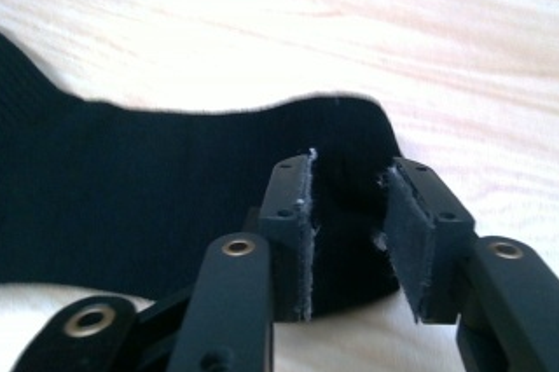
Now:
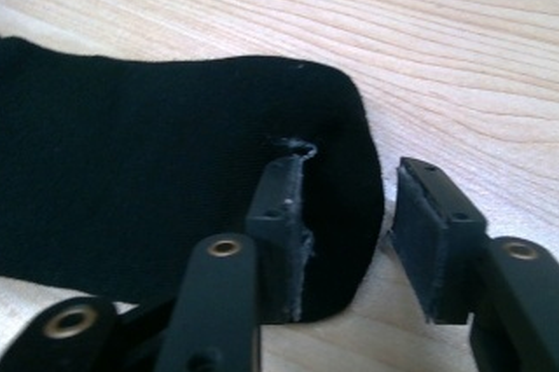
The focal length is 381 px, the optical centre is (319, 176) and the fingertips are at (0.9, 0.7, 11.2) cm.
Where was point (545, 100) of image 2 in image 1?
[462, 138]
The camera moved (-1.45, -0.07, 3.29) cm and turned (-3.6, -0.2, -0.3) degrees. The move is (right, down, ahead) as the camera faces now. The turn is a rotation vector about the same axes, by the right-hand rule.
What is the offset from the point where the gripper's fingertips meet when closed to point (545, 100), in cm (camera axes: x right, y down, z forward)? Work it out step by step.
Match in image 1: (462, 138)
Lens distortion: small
Corrected for the turn = (462, 138) rotated by (3.6, 0.2, 0.3) degrees = (465, 114)
Disparity in x = 465 − 545 = -80 px
Pixels from centre = 465 − 319 = 146 px
Depth = (focal length × move right − pixels from centre × move ahead) ÷ disparity = (381 × (-1.45) − 146 × 3.29) ÷ (-80) = (-552.45 − 480.34) ÷ (-80) = -1032.79 ÷ (-80) = 12.9 cm
Right of the camera ≈ 7.8 cm
Down from the camera ≈ -2.6 cm
Offset = (right, down, depth) − fingertips = (7.8, -2.6, 12.9) − (0.9, 0.7, 11.2) = (6.9, -3.3, 1.7) cm
Would closing now pinch that exact spot? no
